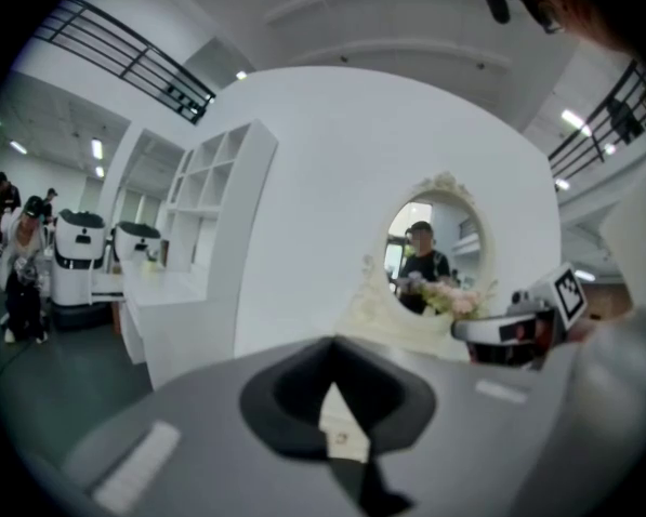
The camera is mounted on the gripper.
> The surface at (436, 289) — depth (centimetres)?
It's roughly 55.1 cm from the lens.
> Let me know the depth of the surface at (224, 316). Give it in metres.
The depth is 0.923 m.
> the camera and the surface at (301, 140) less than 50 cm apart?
Nope.
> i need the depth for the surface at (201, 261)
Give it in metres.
Approximately 1.199 m.
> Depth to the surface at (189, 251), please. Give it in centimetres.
Estimated at 119.7 cm.
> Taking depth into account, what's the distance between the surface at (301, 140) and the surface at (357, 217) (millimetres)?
Around 707 mm.
